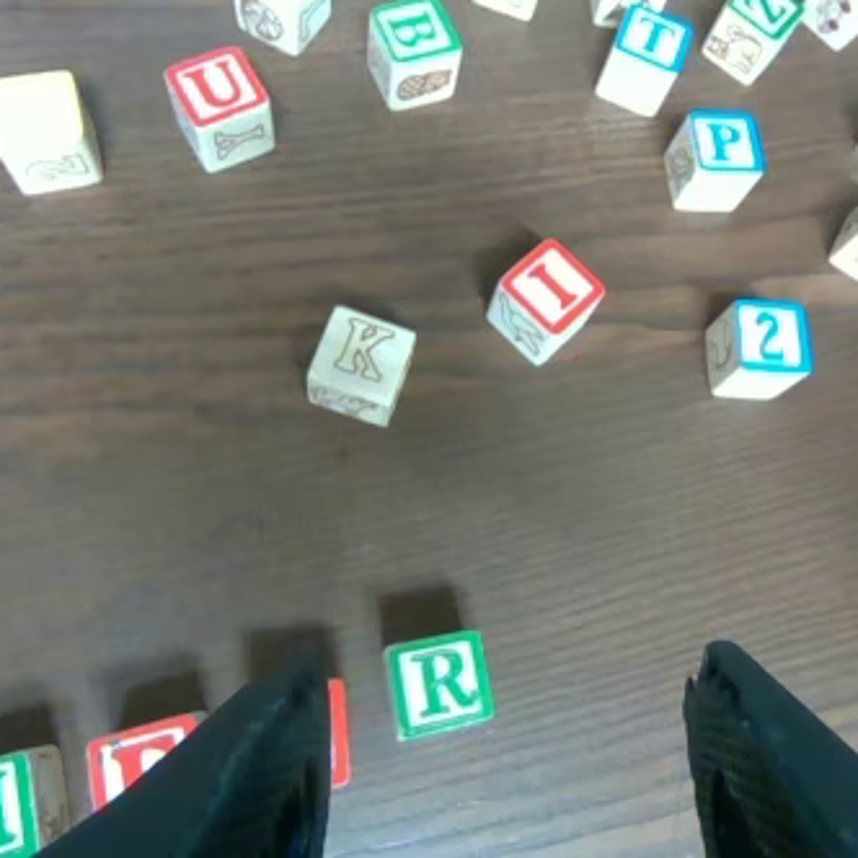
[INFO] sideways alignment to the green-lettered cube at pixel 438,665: left: 2 centimeters
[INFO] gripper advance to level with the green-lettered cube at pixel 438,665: 13 centimeters
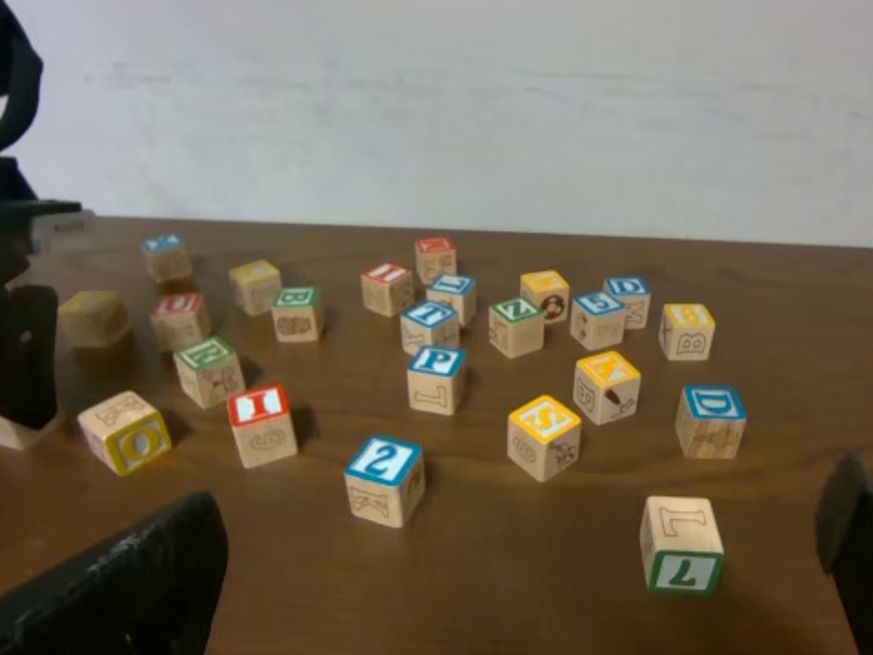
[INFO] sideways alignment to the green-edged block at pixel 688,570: right: 7 centimeters
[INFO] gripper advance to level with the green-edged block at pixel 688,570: 12 centimeters
